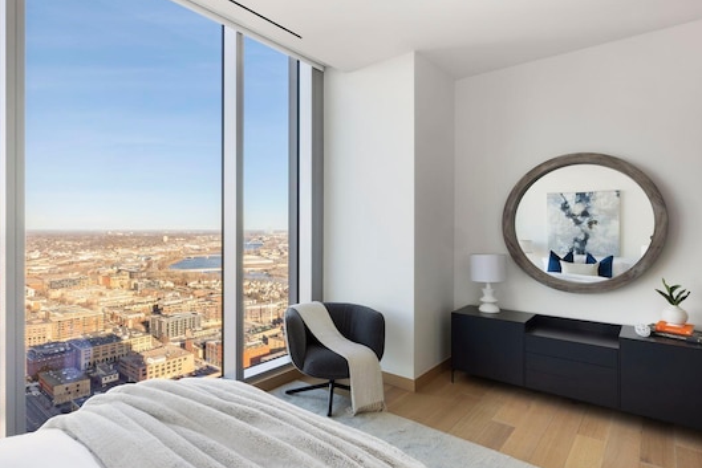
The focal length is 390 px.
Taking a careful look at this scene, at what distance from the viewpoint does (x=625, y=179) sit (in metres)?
2.97

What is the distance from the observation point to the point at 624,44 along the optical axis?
3.01 meters

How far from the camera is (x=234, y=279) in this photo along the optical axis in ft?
9.78

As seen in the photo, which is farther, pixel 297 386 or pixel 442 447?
pixel 297 386

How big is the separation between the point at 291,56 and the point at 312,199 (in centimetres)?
125

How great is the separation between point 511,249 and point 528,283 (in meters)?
0.31

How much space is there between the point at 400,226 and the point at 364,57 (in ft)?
4.72

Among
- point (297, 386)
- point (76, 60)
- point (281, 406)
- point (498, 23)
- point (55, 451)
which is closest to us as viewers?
point (55, 451)

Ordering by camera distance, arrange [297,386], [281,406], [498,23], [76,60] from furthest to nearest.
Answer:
[297,386]
[498,23]
[76,60]
[281,406]

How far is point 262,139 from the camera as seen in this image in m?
3.27

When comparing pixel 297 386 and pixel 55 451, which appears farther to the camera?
pixel 297 386

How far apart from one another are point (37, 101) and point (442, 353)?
3.45m

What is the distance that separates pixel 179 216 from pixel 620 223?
3.21m

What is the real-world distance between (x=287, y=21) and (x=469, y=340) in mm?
2797

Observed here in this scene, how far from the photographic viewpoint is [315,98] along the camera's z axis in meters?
3.63

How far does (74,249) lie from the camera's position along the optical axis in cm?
217

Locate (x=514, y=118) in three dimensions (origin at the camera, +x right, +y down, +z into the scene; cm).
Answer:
(142, -101, 347)

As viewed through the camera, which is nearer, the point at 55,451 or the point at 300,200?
the point at 55,451

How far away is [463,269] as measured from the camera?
3.72 metres

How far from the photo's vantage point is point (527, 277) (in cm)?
341

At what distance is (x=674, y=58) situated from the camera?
2.83 metres

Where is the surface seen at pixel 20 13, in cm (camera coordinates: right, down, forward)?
(-169, -113, 192)

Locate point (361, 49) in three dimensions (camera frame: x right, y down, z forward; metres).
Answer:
(0.08, -1.47, 3.12)
